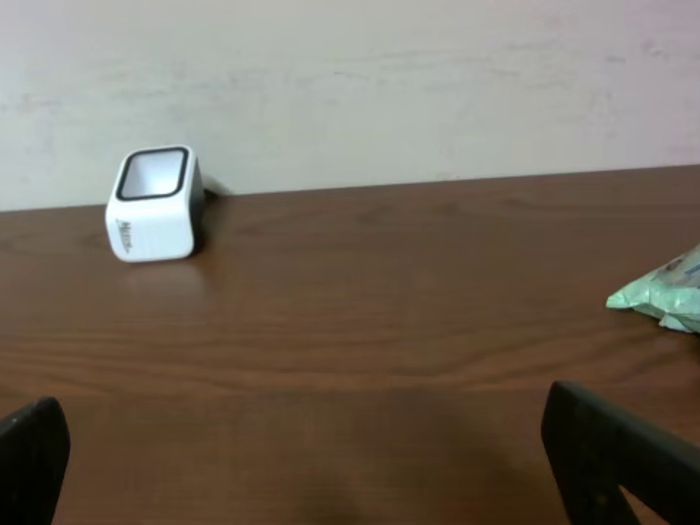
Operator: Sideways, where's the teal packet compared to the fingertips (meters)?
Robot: For the teal packet: 0.268 m to the right.
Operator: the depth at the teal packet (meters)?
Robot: The camera is 0.331 m from the teal packet.
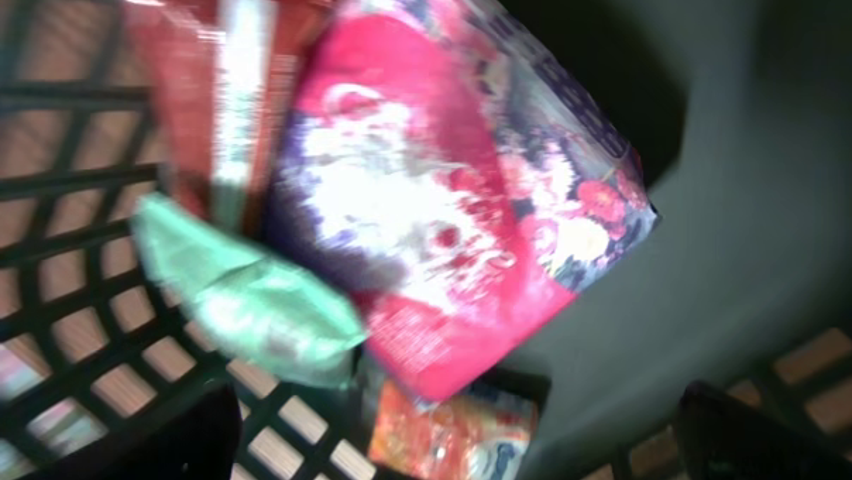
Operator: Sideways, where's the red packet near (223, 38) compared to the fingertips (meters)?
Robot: For the red packet near (223, 38): 0.064 m to the left.
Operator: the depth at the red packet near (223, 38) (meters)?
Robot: The camera is 0.128 m from the red packet near (223, 38).
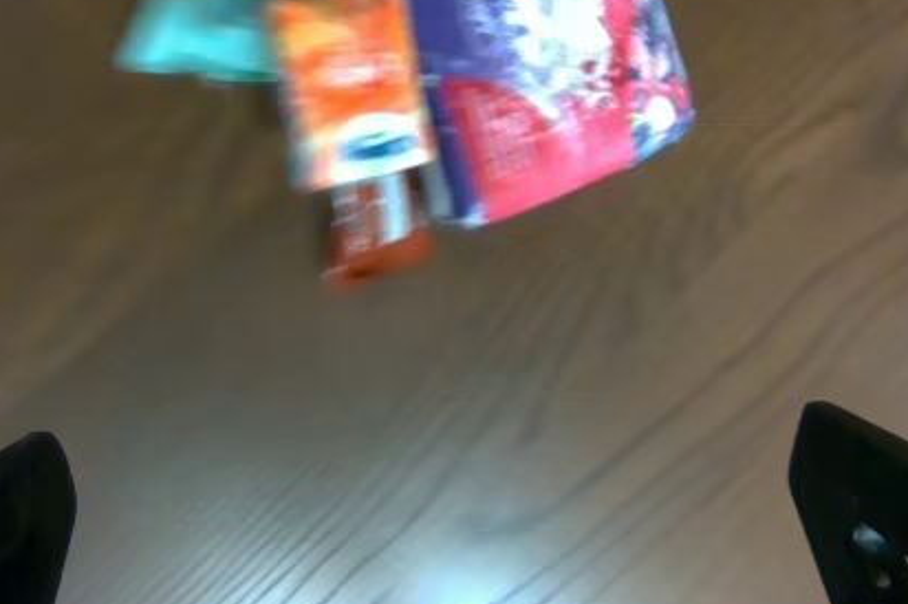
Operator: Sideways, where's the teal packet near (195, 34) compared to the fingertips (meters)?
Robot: For the teal packet near (195, 34): 0.094 m to the left.
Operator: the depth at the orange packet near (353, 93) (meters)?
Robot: The camera is 0.280 m from the orange packet near (353, 93).
